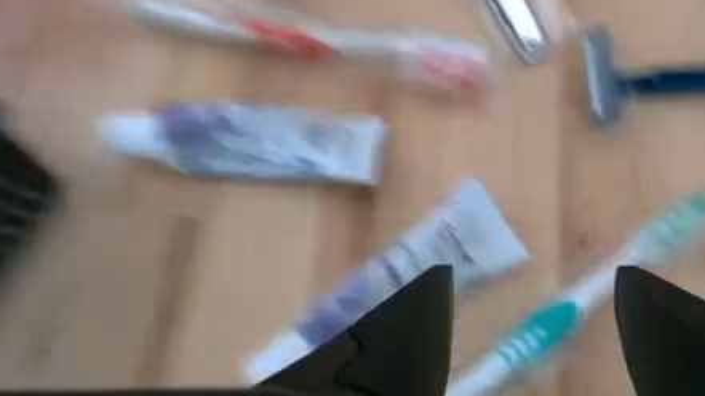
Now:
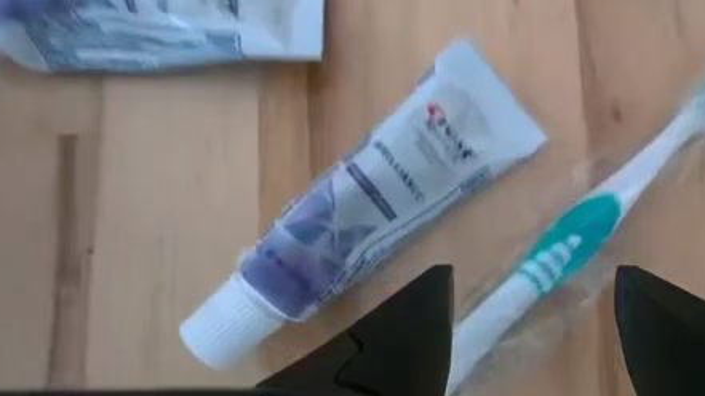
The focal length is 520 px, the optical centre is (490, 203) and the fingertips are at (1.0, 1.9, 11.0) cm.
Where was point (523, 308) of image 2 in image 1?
[498, 379]
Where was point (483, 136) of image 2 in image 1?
[481, 249]
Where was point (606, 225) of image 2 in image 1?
[567, 323]
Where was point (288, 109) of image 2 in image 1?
[343, 216]
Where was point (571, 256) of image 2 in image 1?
[538, 344]
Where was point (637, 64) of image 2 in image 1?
[601, 207]
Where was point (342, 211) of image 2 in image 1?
[374, 292]
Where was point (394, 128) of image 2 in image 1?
[417, 236]
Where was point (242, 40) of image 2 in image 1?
[321, 166]
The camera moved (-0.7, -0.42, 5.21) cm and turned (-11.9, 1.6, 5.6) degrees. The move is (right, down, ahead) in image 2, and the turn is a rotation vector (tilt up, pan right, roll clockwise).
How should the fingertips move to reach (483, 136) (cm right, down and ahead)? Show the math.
Match in image 1: (481, 249)
Lens distortion: small
Without the rotation = (481, 249) rotated by (11.9, -1.6, -5.6) degrees = (466, 142)
Disparity in x = 466 - 483 = -17 px
Pixels from centre = 466 - 490 = -24 px
Depth = (focal length · move right - pixels from centre · move ahead) / disparity = (520 · (-0.7) - (-24) · 5.21) / (-17) = (-364 - (-125.04)) / (-17) = -238.96 / (-17) = 14.1 cm
Right of the camera = (x - centre x) · depth / focal length = (483 - 490) · 14.1 / 520 = -0.2 cm
Down from the camera = (y - centre y) · depth / focal length = (136 - 203) · 14.1 / 520 = -1.8 cm
Offset = (right, down, depth) - fingertips = (-0.2, -1.8, 14.1) - (1.0, 1.9, 11.0) = (-1.2, -3.7, 3.1) cm
Is that point where the fingertips would close? no
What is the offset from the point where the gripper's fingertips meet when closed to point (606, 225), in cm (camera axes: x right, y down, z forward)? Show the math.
Match in image 1: (567, 323)
Lens distortion: small
Without the rotation = (567, 323) rotated by (11.9, -1.6, -5.6) degrees = (556, 206)
Disparity in x = 556 - 606 = -50 px
Pixels from centre = 556 - 490 = 66 px
Depth = (focal length · move right - pixels from centre · move ahead) / disparity = (520 · (-0.7) - 66 · 5.21) / (-50) = (-364 - 343.86) / (-50) = -707.86 / (-50) = 14.2 cm
Right of the camera = (x - centre x) · depth / focal length = (606 - 490) · 14.2 / 520 = 3.2 cm
Down from the camera = (y - centre y) · depth / focal length = (225 - 203) · 14.2 / 520 = 0.6 cm
Offset = (right, down, depth) - fingertips = (3.2, 0.6, 14.2) - (1.0, 1.9, 11.0) = (2.2, -1.3, 3.2) cm
Is that point where the fingertips would close? no
